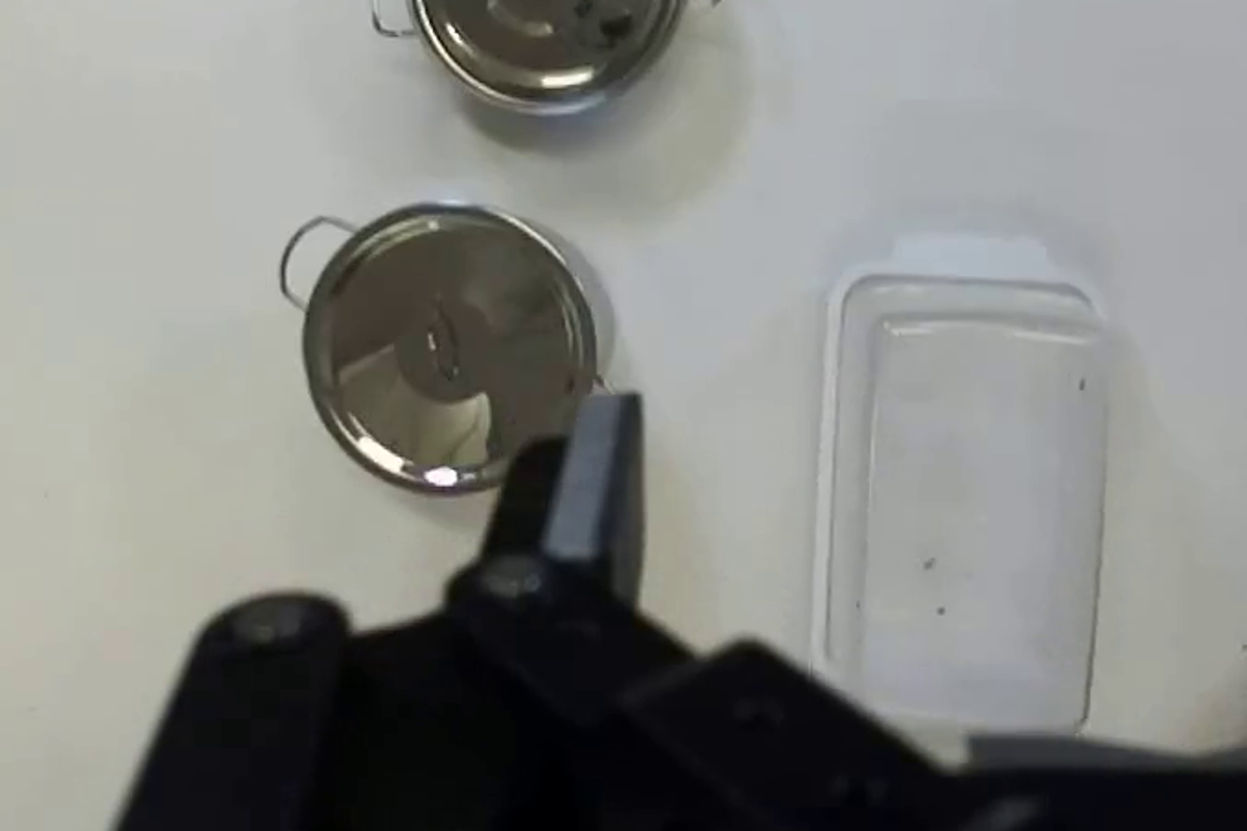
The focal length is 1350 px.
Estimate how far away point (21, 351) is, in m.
0.55
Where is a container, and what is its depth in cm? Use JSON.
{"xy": [982, 514], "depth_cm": 51.8}
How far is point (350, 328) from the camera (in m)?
0.46
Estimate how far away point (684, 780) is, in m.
0.09
